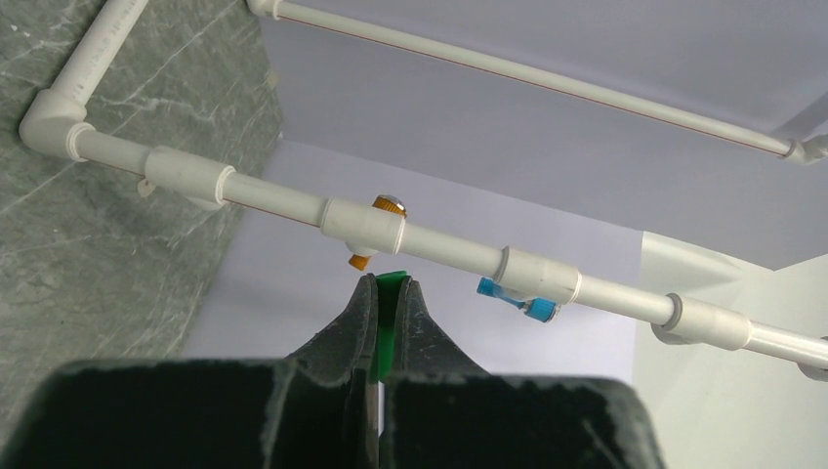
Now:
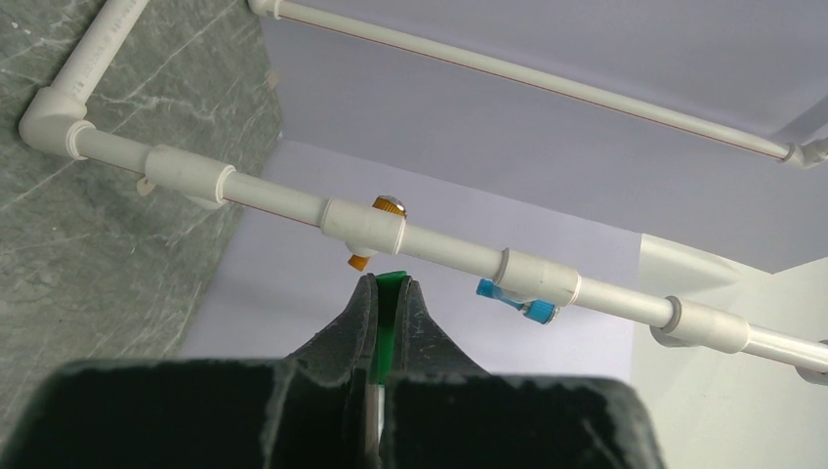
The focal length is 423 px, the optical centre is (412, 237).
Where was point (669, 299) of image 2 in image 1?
[670, 296]
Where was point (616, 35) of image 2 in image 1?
[616, 32]
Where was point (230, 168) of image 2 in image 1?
[230, 169]
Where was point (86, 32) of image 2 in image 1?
[85, 34]
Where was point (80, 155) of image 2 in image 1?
[80, 157]
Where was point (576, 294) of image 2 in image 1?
[577, 292]
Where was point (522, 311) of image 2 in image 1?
[523, 309]
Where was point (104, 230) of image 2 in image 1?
[106, 231]
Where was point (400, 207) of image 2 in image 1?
[400, 206]
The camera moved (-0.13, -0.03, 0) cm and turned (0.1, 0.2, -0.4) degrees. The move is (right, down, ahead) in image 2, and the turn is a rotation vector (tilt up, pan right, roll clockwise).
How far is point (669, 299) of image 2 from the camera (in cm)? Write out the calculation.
Same point in image 1: (670, 296)
Lens distortion: small
Corrected for the turn = (670, 296) rotated by (-0.1, -0.2, 0.4) degrees = (668, 298)
Shift in x = 668 - 669 = -1 px, too small to triangulate
Estimated depth ~ 35.1 cm
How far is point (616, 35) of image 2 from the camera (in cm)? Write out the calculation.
Same point in image 1: (616, 32)
Lens distortion: small
Corrected for the turn = (616, 32) rotated by (-0.1, -0.2, 0.4) degrees = (615, 35)
Shift in x = 615 - 616 = -1 px, too small to triangulate
Estimated depth ~ 57.3 cm
